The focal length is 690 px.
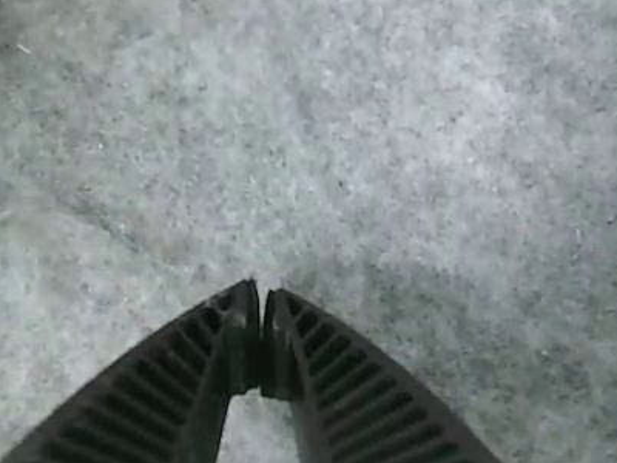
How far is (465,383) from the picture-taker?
0.457 feet

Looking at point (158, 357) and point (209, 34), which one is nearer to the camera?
point (158, 357)

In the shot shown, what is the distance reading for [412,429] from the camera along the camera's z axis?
0.304 feet

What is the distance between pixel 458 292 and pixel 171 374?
6.2cm

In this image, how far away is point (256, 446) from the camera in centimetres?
13.9

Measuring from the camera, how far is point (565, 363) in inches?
5.46

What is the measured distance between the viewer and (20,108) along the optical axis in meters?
0.15

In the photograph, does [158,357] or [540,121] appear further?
[540,121]

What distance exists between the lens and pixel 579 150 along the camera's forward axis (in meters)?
0.14

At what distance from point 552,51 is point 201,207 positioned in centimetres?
8.1

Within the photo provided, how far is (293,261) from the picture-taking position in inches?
5.64

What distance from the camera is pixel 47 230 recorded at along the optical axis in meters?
0.14

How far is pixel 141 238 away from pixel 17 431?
1.76 inches

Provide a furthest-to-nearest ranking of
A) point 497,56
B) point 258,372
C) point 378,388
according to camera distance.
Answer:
point 497,56
point 258,372
point 378,388

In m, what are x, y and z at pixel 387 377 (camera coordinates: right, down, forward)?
(0.012, 0.021, 0.102)

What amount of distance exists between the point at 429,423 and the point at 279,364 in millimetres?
31

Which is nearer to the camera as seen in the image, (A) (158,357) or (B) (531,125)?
(A) (158,357)

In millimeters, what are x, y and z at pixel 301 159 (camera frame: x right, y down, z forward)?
(-1, -15, 145)

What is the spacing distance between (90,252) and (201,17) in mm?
55

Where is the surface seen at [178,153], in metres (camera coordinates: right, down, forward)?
(-0.028, -0.016, 0.146)

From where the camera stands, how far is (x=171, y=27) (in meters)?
0.15

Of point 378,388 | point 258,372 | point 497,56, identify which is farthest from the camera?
point 497,56
